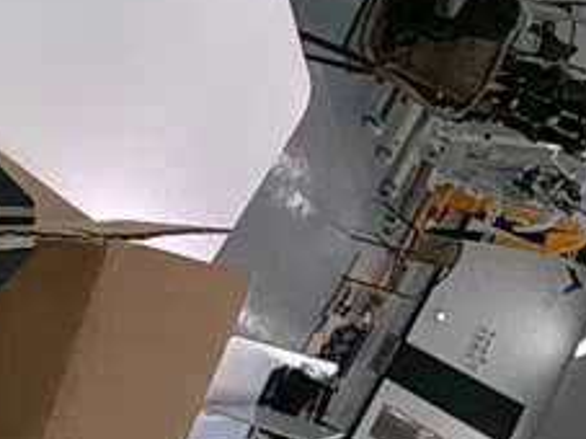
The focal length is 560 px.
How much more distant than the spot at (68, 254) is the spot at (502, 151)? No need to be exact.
15 feet
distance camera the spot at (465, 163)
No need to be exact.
17 feet
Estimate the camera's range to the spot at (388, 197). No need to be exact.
15 feet
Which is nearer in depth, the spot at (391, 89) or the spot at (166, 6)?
The spot at (166, 6)
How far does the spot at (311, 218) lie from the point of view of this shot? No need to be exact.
11 feet
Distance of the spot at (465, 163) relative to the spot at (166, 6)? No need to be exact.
16 feet
